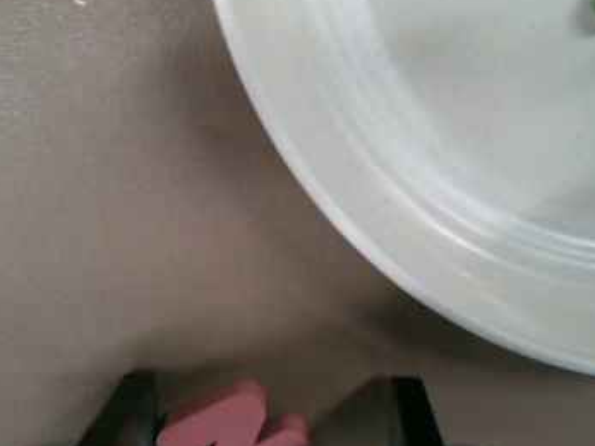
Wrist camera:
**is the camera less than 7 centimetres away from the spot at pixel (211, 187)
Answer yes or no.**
No.

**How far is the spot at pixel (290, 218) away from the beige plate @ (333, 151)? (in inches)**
1.1 inches.

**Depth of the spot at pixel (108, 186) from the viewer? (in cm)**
14.6 centimetres.

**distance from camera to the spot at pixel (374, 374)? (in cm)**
15.9 centimetres.

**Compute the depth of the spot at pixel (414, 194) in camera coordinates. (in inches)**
5.3 inches.

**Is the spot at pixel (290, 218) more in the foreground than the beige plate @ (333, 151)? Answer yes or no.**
No.

